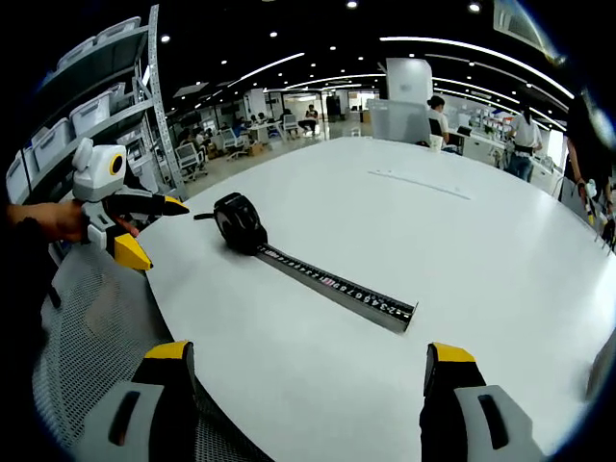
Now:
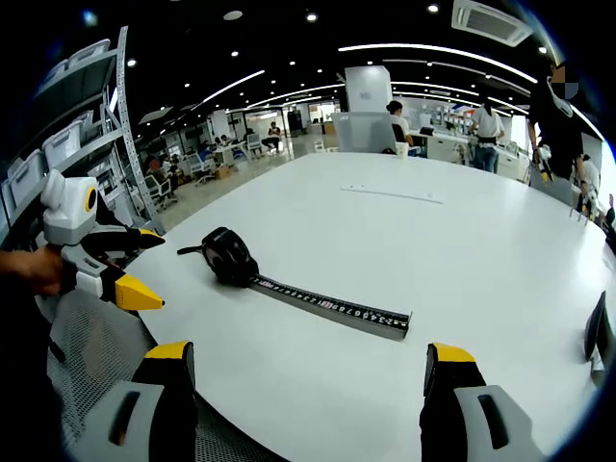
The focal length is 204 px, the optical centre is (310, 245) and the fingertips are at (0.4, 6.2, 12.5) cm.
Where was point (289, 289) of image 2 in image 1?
[293, 261]
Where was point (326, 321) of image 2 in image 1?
[326, 300]
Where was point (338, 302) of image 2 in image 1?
[340, 281]
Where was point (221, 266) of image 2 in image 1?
[230, 230]
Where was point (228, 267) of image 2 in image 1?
[236, 232]
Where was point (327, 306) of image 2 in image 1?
[329, 283]
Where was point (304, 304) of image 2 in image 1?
[306, 279]
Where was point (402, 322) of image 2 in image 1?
[406, 313]
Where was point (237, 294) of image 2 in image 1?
[243, 261]
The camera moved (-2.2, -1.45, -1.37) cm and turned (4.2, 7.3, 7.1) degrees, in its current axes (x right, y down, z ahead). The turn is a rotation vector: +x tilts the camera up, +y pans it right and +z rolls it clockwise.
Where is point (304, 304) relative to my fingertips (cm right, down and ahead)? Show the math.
In image 1: (306, 279)
Lens distortion: small
Without the rotation = (306, 279) rotated by (-4.2, -7.3, -7.1) degrees = (285, 297)
Disparity in x = 285 - 304 = -19 px
Pixels from centre = 285 - 310 = -25 px
Depth = (focal length * move right - pixels from centre * move ahead) / disparity = (204 * (-2.2) - (-25) * (-1.37)) / (-19) = (-448.8 - 34.25) / (-19) = -483.05 / (-19) = 25.4 cm
Right of the camera ≈ -0.7 cm
Down from the camera ≈ 7.6 cm
From the fingertips = (right, down, depth) - fingertips = (-0.7, 7.6, 25.4) - (0.4, 6.2, 12.5) = (-1.1, 1.4, 12.9) cm
Would the fingertips close on that exact spot? no
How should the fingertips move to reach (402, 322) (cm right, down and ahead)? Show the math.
In image 1: (406, 313)
Lens distortion: too large to triangulate
Depth by eye ≈ 19.6 cm
Right of the camera ≈ 10.2 cm
Down from the camera ≈ 8.5 cm
From the fingertips = (right, down, depth) - fingertips = (10.2, 8.5, 19.6) - (0.4, 6.2, 12.5) = (9.8, 2.3, 7.1) cm
Would the fingertips close on that exact spot? no
